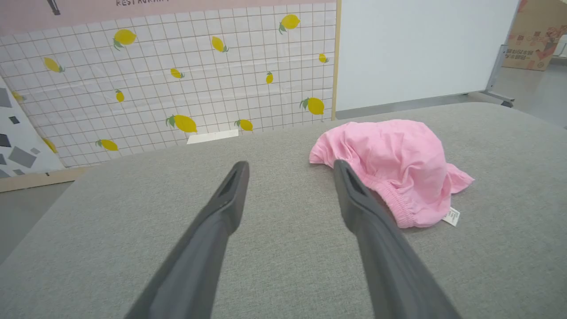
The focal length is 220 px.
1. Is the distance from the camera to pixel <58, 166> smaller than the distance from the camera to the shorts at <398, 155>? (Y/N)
N.
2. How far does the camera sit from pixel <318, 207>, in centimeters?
About 28.1 cm.
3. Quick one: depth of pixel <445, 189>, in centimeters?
About 25.8 cm.
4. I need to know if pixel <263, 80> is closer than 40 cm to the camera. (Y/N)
N.
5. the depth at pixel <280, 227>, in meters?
About 0.259 m.
